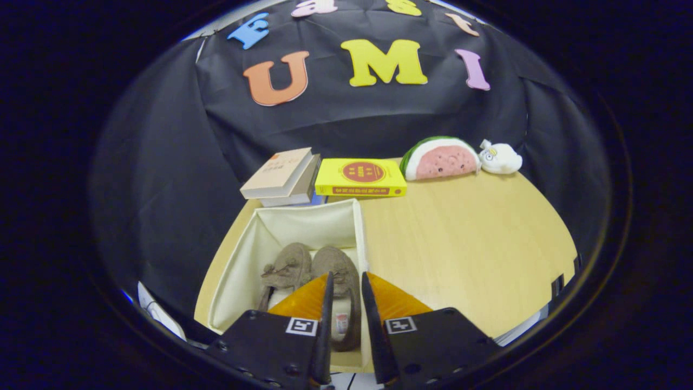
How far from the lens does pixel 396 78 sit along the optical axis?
22.78 inches

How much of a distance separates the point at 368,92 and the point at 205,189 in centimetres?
95.4

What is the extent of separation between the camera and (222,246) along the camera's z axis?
0.397m

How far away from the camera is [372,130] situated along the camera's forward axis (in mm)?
749

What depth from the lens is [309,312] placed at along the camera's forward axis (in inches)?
2.96

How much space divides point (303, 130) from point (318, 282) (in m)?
0.798

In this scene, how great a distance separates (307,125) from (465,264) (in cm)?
84.4

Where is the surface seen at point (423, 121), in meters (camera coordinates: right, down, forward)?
(0.339, -0.415, 0.703)

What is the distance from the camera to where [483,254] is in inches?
11.35

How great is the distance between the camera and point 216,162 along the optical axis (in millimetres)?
709

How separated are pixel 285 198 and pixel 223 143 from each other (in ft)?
2.187

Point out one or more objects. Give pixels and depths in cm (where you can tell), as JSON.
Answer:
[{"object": "yellow book", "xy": [361, 177], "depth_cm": 52.2}, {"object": "cream fabric storage box", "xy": [238, 254], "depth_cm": 20.5}, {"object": "small white plush", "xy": [501, 158]}, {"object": "watermelon plush", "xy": [441, 158], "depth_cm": 49.5}]

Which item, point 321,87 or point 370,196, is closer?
point 370,196

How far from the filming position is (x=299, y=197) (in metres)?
0.473

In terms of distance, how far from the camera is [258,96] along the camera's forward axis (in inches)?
24.51

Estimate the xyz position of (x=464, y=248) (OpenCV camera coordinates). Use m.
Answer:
(0.254, 0.130, 0.318)

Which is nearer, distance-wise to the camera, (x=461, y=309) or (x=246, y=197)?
(x=461, y=309)

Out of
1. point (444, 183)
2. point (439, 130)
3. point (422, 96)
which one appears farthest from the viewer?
point (439, 130)
